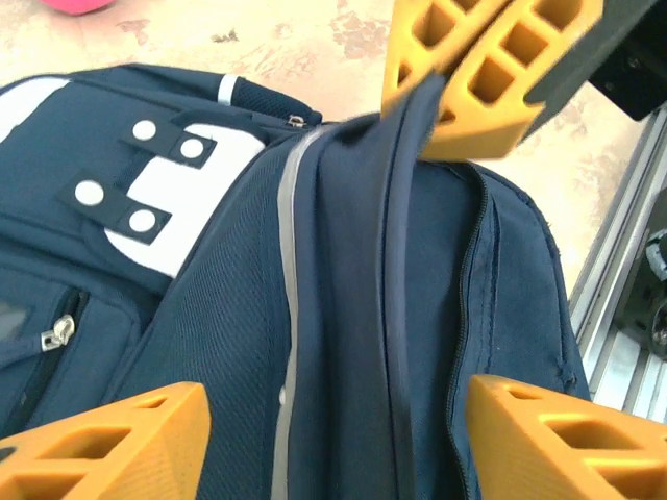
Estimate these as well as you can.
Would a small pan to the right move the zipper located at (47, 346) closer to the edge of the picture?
yes
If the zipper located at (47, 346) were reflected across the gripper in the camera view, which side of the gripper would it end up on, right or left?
right
